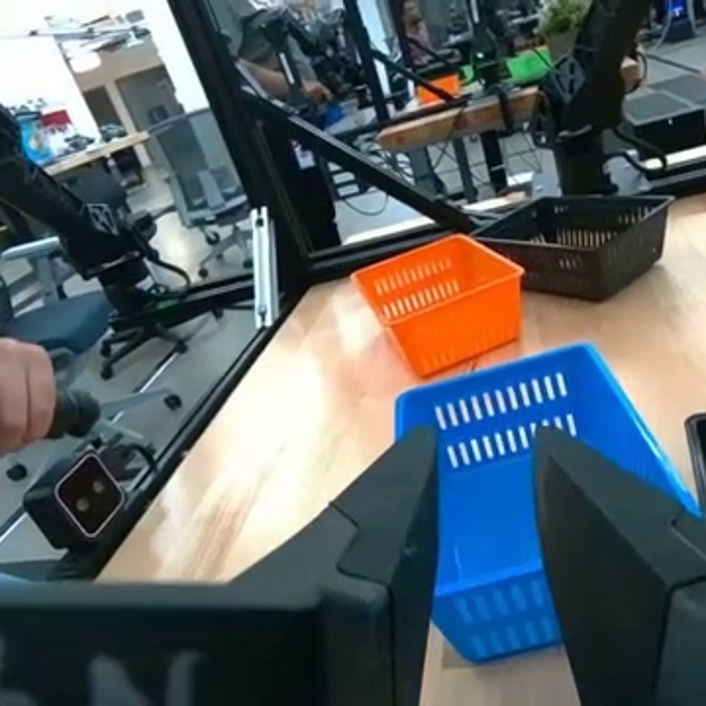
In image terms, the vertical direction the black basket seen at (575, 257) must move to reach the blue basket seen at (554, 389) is down.
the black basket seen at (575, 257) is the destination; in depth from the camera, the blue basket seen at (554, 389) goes farther
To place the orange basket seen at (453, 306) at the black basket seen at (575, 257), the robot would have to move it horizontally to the right in the image.
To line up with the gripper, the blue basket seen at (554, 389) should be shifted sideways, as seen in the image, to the left.
